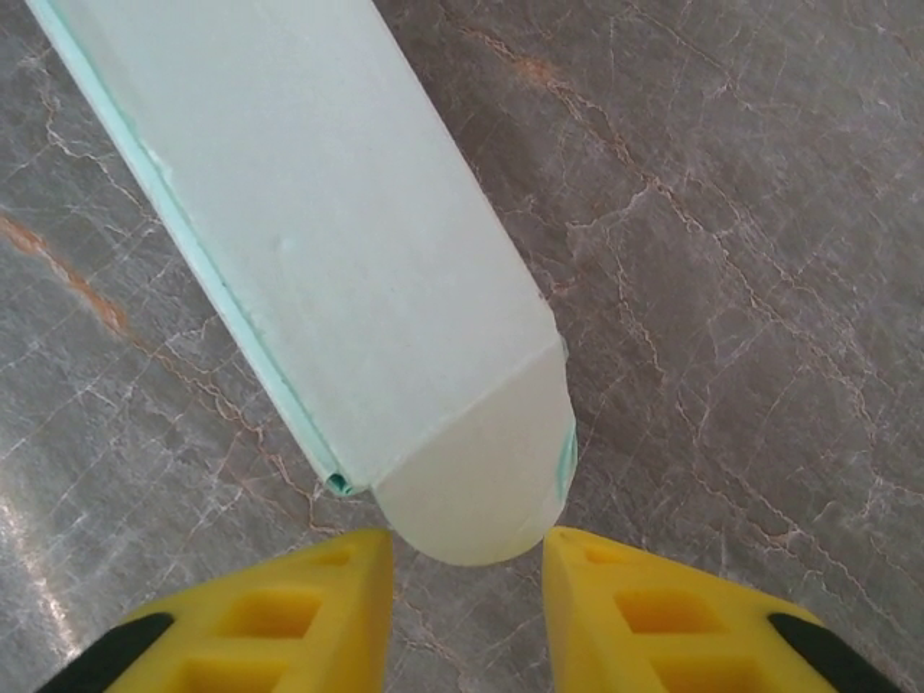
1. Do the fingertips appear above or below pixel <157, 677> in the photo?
Above
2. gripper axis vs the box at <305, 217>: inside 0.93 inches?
No
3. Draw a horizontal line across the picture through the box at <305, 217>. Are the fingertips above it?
No
